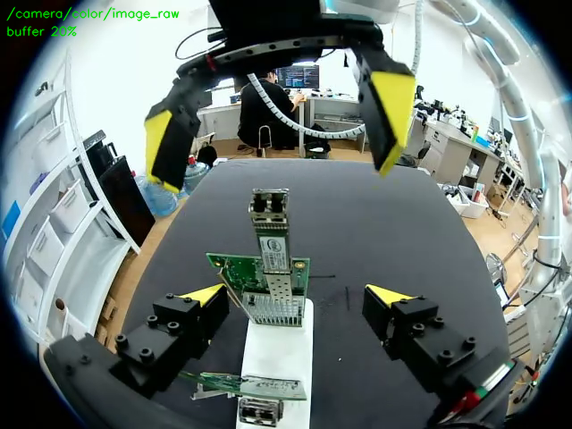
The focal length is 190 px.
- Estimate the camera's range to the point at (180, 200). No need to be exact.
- approximately 1.6m
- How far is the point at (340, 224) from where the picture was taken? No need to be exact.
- approximately 0.3m
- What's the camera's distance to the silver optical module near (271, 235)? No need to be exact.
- approximately 0.1m
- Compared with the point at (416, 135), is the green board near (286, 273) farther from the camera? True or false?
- false
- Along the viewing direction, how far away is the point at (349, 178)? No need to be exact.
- approximately 0.5m
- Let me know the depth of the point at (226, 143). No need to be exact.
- approximately 2.8m
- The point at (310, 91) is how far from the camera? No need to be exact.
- approximately 2.0m
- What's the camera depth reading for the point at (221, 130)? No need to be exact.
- approximately 2.7m
